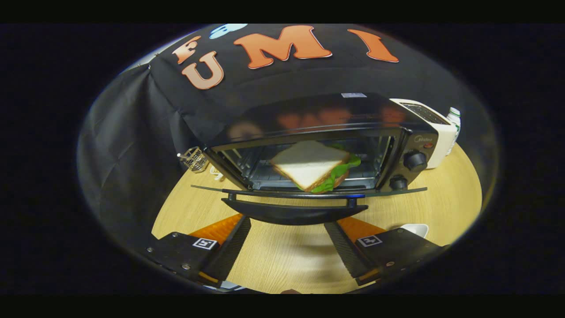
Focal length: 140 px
Query: How far does point (278, 253) lie from the point of view of this shot, in centimeters?
Result: 22.3 centimeters
Query: How far away does the black toaster oven at (326, 117) sit from the point where this was shot, in centimeters? Write "n/a" for anything that's not in the picture.
Result: 18.5 centimeters
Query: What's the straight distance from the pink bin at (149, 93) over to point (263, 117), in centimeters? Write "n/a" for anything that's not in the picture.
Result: n/a
